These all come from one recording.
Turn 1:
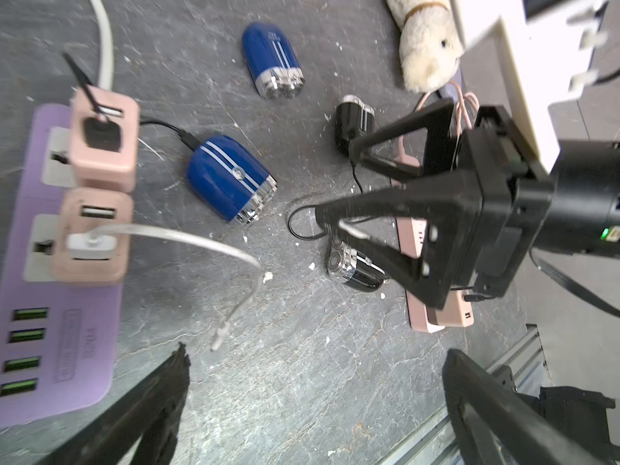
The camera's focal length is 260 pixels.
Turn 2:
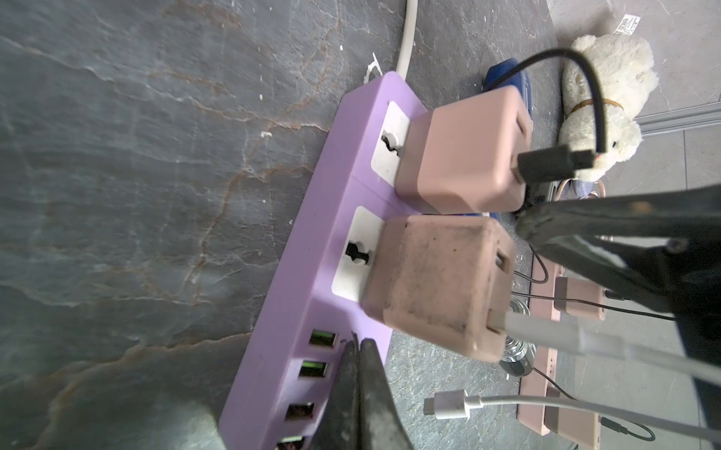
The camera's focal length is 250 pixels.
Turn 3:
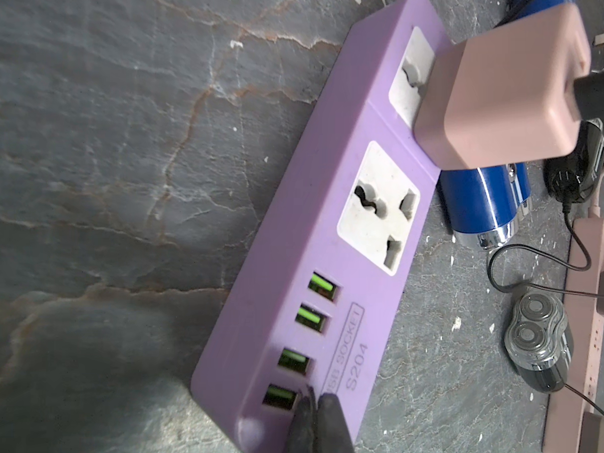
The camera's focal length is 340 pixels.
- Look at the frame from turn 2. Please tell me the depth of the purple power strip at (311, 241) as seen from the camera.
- Depth: 10 cm.
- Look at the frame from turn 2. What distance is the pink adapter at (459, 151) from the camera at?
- 9 cm or so.
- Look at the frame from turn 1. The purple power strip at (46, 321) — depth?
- 14 cm or so.
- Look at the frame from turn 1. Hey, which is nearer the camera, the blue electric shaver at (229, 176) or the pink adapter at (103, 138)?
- The nearer one is the pink adapter.
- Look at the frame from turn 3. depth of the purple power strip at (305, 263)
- Close to 10 cm.
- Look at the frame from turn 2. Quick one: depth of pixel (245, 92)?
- The camera is 10 cm from pixel (245, 92).
